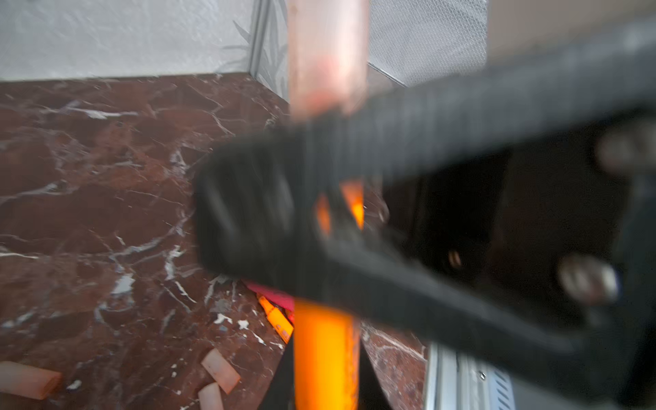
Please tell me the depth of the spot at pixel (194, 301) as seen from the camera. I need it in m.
0.249 m or so.

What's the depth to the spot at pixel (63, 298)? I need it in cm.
20.9 cm, roughly.

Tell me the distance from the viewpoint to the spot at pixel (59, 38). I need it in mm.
I'd say 388 mm.

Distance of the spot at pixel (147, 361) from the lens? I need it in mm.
It's 204 mm away.

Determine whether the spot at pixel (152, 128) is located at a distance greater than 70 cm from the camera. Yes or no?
no

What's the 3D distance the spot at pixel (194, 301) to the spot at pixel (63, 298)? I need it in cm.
My estimate is 10.6 cm.

